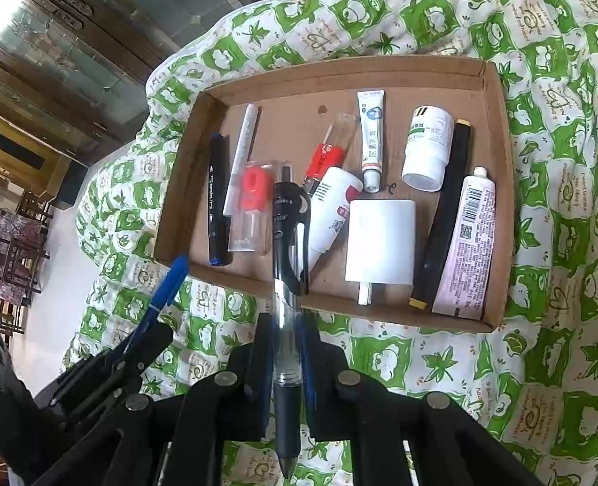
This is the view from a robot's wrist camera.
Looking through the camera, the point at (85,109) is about 137.7 centimetres away.
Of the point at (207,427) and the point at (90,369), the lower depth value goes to the point at (207,427).
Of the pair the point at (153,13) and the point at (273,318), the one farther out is the point at (153,13).
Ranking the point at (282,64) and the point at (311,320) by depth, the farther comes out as the point at (282,64).
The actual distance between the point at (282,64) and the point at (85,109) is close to 193.8 centimetres.
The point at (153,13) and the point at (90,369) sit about 127.8 centimetres from each other.
